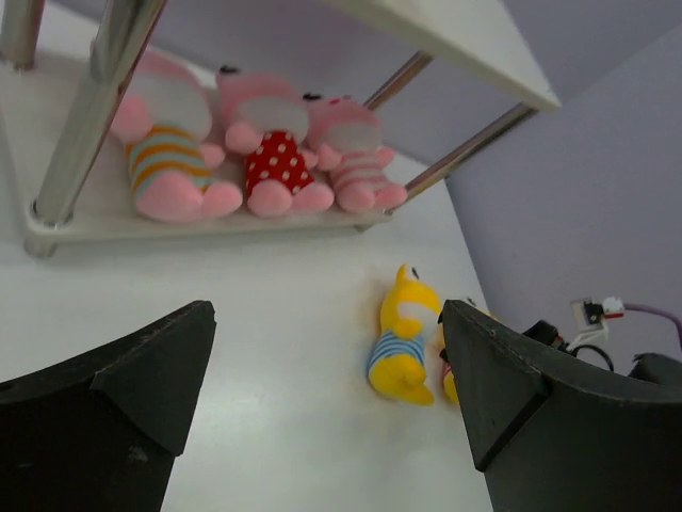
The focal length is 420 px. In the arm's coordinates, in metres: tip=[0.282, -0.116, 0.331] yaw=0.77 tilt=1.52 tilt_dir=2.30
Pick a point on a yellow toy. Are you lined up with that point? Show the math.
Yellow toy: at (410, 308)
Where the gripper would land, going straight down: (104, 451)
Gap right in the image ≈ 0.319 m
Gap up in the image ≈ 0.211 m
Image right, in the arm's axes = (cos(yaw), sin(yaw)) = (cos(0.77), sin(0.77)) = (0.718, 0.696)
Image up, in the arm's axes = (-sin(yaw), cos(yaw)) = (-0.696, 0.718)
Move = gap right * image right + gap up * image up = 0.319 * (0.718, 0.696) + 0.211 * (-0.696, 0.718) = (0.082, 0.374) m
Target = tip + move = (0.282, -0.116) + (0.082, 0.374) = (0.364, 0.258) m
Length of the move = sqrt(0.082^2 + 0.374^2) = 0.383 m
Lined up (within 0.02 m)? 0.383 >= 0.02, so no
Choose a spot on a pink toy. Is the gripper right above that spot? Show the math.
Pink toy: at (263, 112)
Where the gripper would land, going straight down: (104, 451)
Gap right in the image ≈ 0.029 m
Gap up in the image ≈ 0.323 m
Image right, in the arm's axes = (cos(yaw), sin(yaw)) = (cos(0.77), sin(0.77)) = (0.718, 0.696)
Image up, in the arm's axes = (-sin(yaw), cos(yaw)) = (-0.696, 0.718)
Move = gap right * image right + gap up * image up = 0.029 * (0.718, 0.696) + 0.323 * (-0.696, 0.718) = (-0.204, 0.252) m
Target = tip + move = (0.282, -0.116) + (-0.204, 0.252) = (0.078, 0.136) m
Length of the move = sqrt((-0.204)^2 + 0.252^2) = 0.324 m
Lined up (within 0.02 m)? 0.324 >= 0.02, so no
